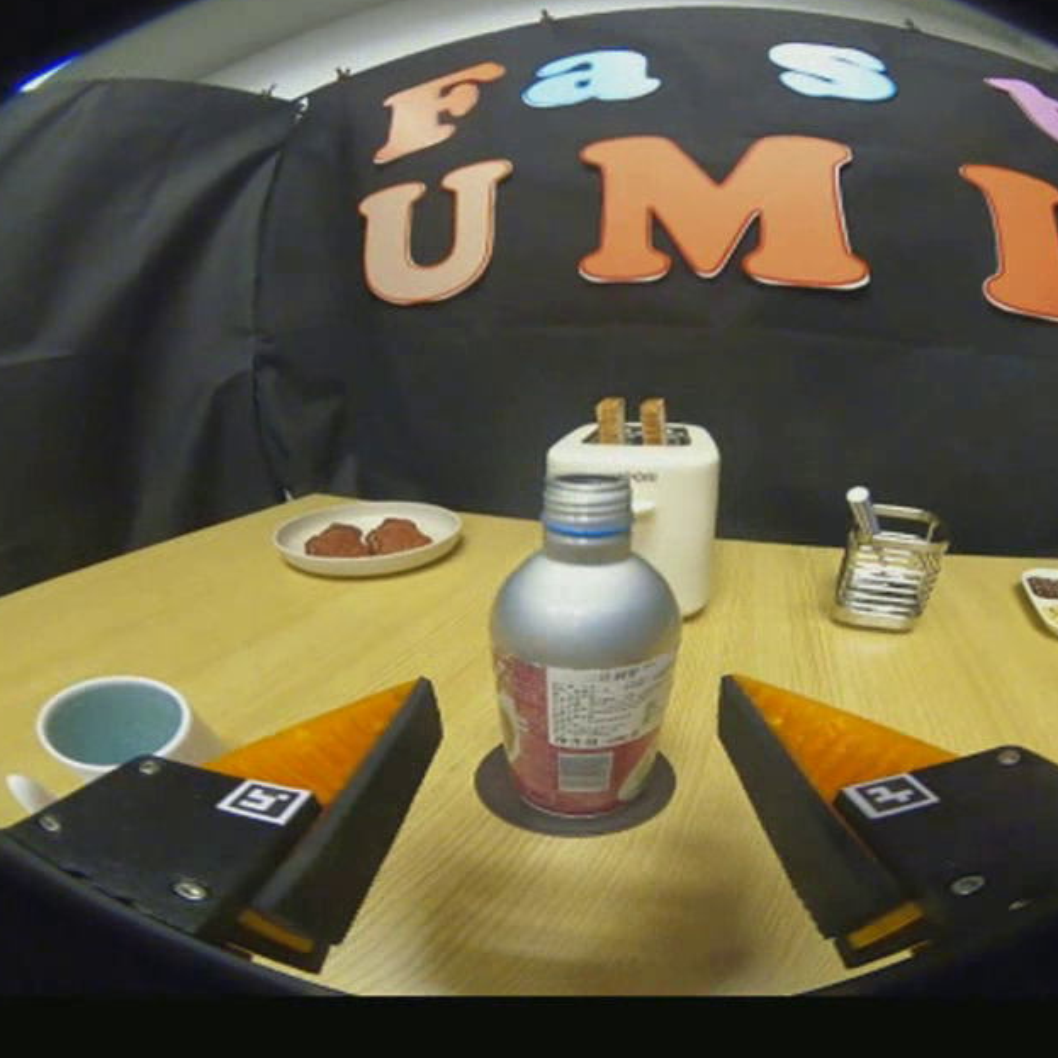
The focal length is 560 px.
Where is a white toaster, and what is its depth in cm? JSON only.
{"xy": [656, 501], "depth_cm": 40.2}
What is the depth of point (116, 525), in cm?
69.7
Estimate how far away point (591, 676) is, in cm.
18.2
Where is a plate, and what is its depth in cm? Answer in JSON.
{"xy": [365, 537], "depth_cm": 58.6}
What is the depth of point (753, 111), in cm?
52.3
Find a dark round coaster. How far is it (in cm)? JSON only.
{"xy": [500, 800], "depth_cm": 24.1}
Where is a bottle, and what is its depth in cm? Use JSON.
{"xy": [586, 654], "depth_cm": 18.0}
